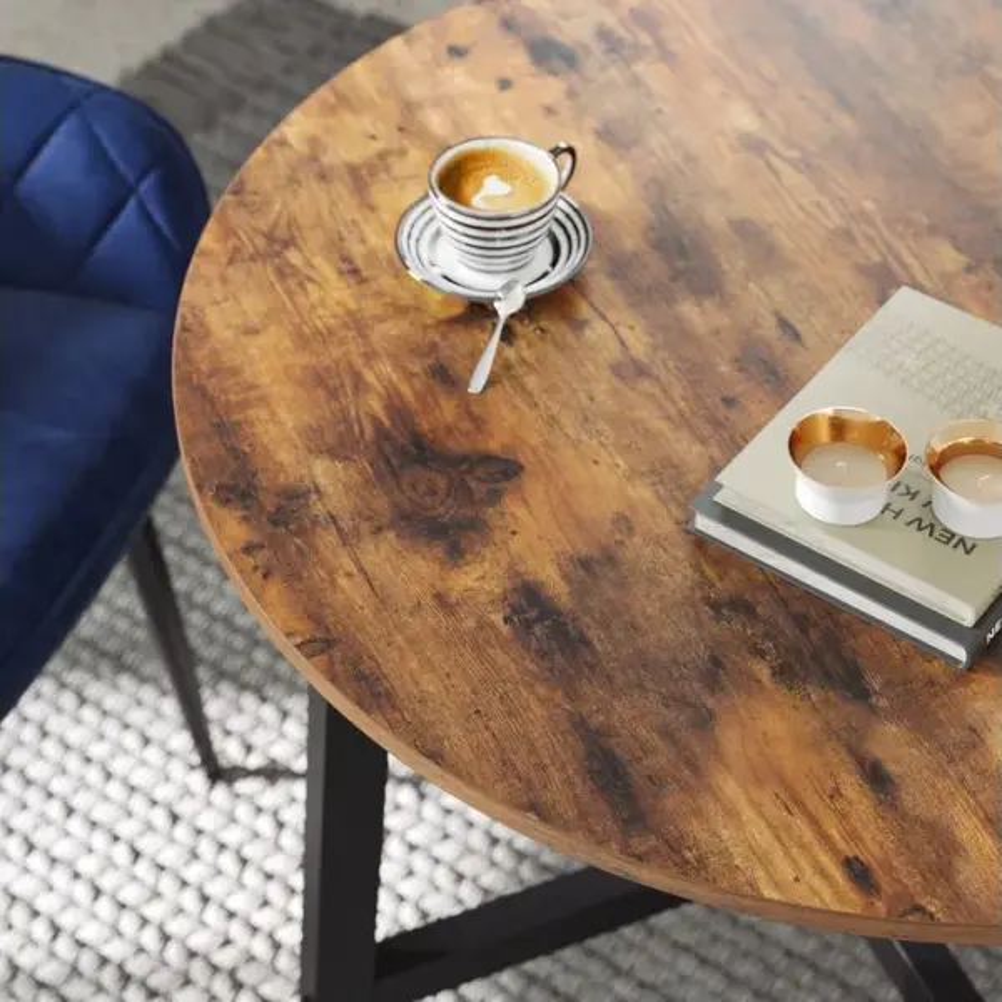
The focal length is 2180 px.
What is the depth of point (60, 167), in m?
1.818
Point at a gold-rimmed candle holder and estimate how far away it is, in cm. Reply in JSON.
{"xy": [845, 463], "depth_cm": 139.0}
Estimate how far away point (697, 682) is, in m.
1.349
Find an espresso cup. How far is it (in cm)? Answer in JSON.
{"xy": [498, 199], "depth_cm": 156.4}
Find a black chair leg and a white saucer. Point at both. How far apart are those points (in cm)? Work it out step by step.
Black chair leg: at (172, 635), depth ≈ 189.1 cm
White saucer: at (480, 284), depth ≈ 156.0 cm
Gap across the image ≈ 38.3 cm
Depth gap = 189.1 - 156.0 = 33.1 cm
Total distance = √(gap across the image² + depth gap²) = √(38.3² + 33.1²) = 50.6 cm
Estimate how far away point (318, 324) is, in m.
1.549
